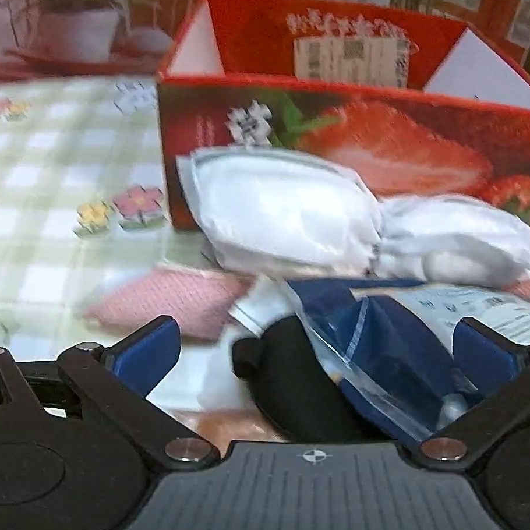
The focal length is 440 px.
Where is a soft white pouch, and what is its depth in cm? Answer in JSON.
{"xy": [273, 211], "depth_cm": 23.7}
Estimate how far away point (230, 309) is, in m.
0.240
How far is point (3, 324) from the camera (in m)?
0.239
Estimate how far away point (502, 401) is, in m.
0.071
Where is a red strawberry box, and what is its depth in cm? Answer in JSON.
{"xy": [406, 98], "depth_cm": 26.5}
